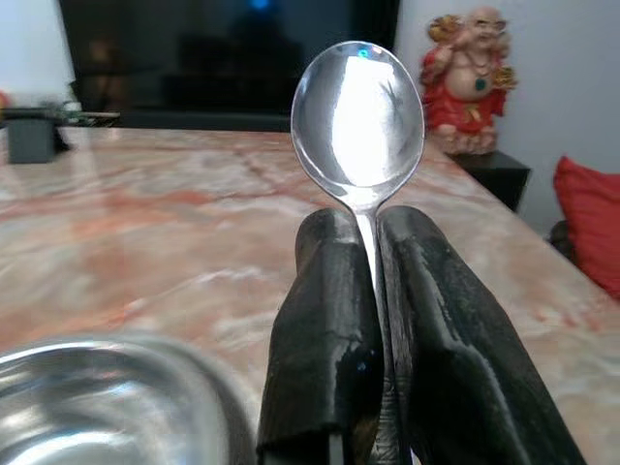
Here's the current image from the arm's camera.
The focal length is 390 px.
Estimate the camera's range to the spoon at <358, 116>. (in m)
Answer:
Close to 0.116 meters.
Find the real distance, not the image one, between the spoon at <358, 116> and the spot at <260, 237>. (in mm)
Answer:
Best guess: 293 millimeters.
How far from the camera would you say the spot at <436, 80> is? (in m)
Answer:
Estimated at 1.250 meters.
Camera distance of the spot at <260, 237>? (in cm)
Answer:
Its depth is about 39.9 centimeters.
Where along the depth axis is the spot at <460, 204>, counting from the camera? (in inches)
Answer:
It's about 19.4 inches away.
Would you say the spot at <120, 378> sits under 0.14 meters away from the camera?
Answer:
no
